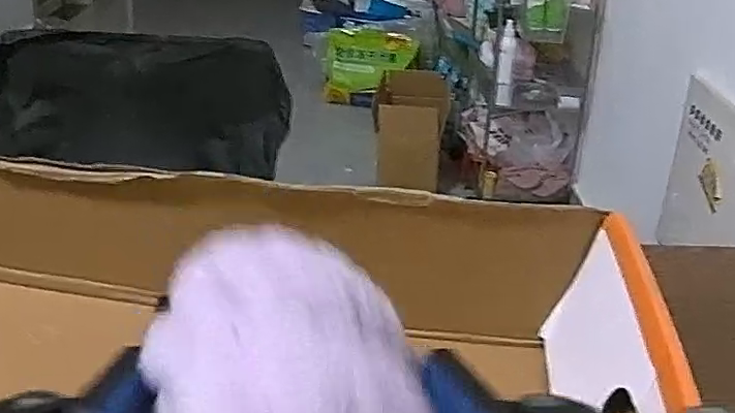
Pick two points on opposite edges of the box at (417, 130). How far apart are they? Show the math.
Physical span ≈ 17.6 cm
Edge pixels: (375, 125), (443, 133)
Span in pixels = sqrt((443 - 375)^2 + (133 - 125)^2) = 68 px
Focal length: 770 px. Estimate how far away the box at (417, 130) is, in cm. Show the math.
Distance = focal length * physical span / span in pixels = 770 * 17.6 / 68 = 199.3 cm
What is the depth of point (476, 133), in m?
1.93
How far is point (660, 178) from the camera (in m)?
1.37
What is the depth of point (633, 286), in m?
0.25
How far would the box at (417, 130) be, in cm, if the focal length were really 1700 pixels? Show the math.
Distance = focal length * physical span / span in pixels = 1700 * 17.6 / 68 = 440.0 cm
